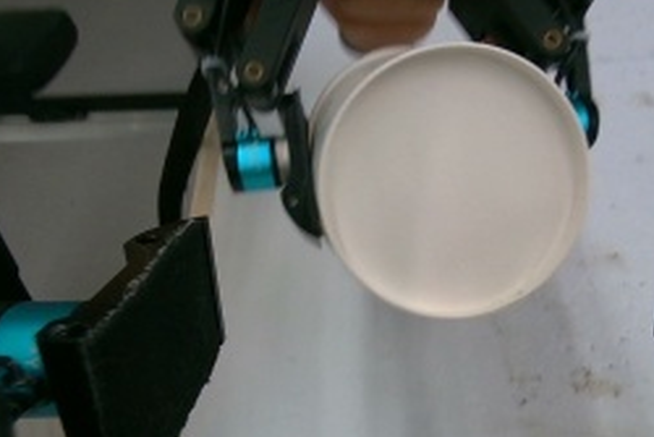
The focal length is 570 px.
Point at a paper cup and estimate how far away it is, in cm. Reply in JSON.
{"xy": [451, 142], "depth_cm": 11.5}
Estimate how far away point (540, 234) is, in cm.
12.3
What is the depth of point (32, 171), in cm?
141.0
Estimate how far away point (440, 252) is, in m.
0.12
